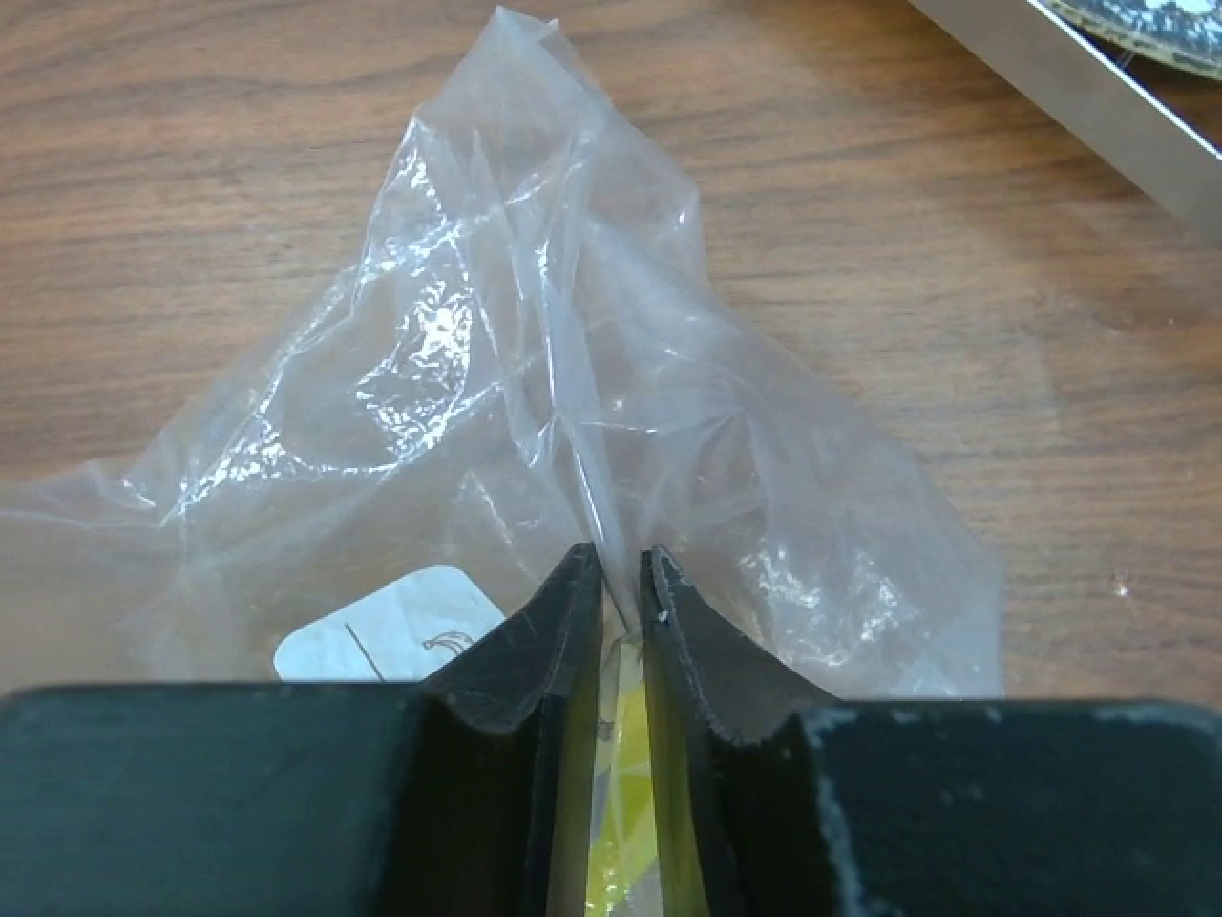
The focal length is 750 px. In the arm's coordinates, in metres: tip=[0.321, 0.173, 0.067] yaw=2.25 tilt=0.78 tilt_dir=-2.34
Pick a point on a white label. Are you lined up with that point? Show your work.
White label: pixel (396, 635)
Where the gripper would land if it went straight down: (646, 515)
Offset right in the image ≈ -0.073 m
Offset up in the image ≈ -0.036 m
Image right, in the arm's axes = (cos(yaw), sin(yaw)) = (cos(2.25), sin(2.25)) = (-0.628, 0.778)
Image up, in the arm's axes = (-sin(yaw), cos(yaw)) = (-0.778, -0.628)
Move = offset right × image right + offset up × image up = -0.073 × (-0.628, 0.778) + (-0.036) × (-0.778, -0.628) = (0.074, -0.034) m
Goal = tip + move = (0.321, 0.173) + (0.074, -0.034) = (0.395, 0.139) m
Length of the move = √(0.074² + (-0.034)²) = 0.081 m
Lined up (within 0.02 m)? 0.081 ≥ 0.02, so no
